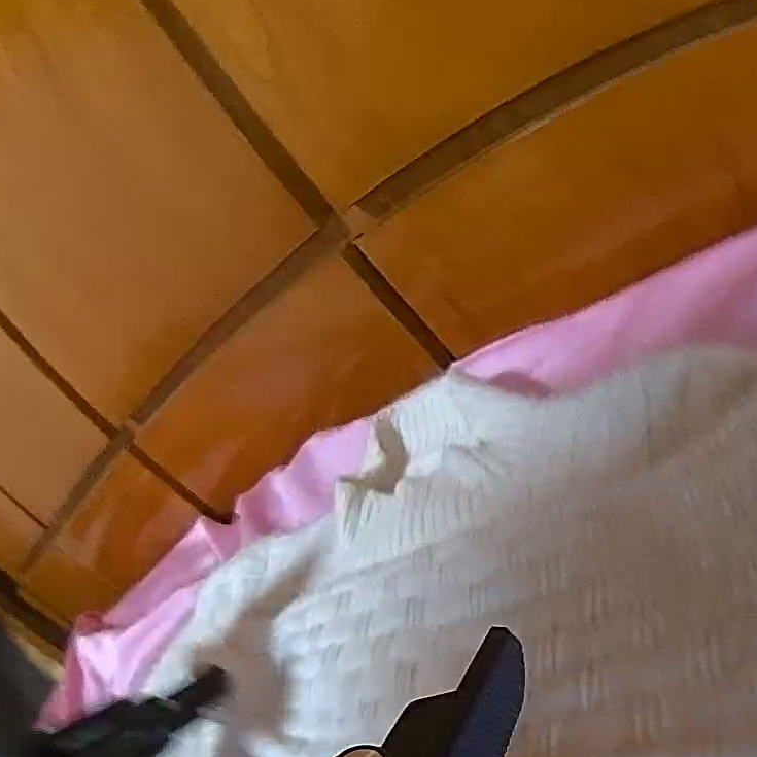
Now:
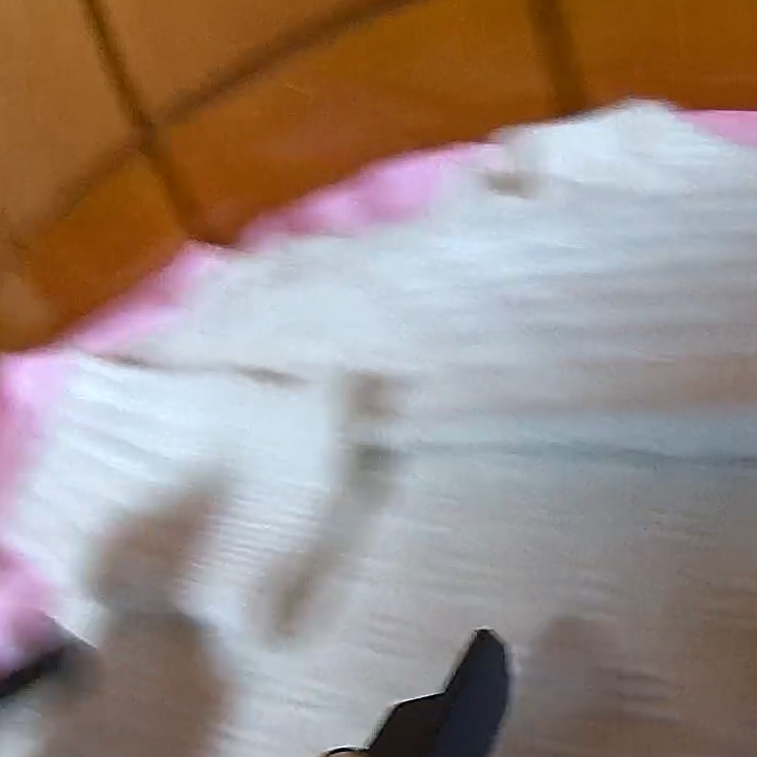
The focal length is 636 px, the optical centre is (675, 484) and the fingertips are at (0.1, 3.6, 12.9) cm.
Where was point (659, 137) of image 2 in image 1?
[468, 411]
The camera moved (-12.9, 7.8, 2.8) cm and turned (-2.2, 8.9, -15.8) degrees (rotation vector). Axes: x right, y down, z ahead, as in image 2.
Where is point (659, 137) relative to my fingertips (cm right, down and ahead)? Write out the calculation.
In image 1: (468, 411)
Lens distortion: large, but it has little effect on this depth
With the camera's turn undone = (468, 411) rotated by (2.2, -8.9, 15.8) degrees = (385, 309)
Disparity in x = 385 − 659 = -274 px
Pixels from centre = 385 − 675 = -290 px
Depth = (focal length × move right − pixels from centre × move ahead) / disparity = (636 × (-12.9) − (-290) × 2.8) / (-274) = (-8204.4 − (-812)) / (-274) = -7392.4 / (-274) = 27.0 cm
Right of the camera ≈ -0.8 cm
Down from the camera ≈ -16.5 cm
From the fingertips = (right, down, depth) − fingertips = (-0.8, -16.5, 27.0) − (0.1, 3.6, 12.9) = (-0.9, -20.1, 14.1) cm
Is that point where the fingertips would close? no
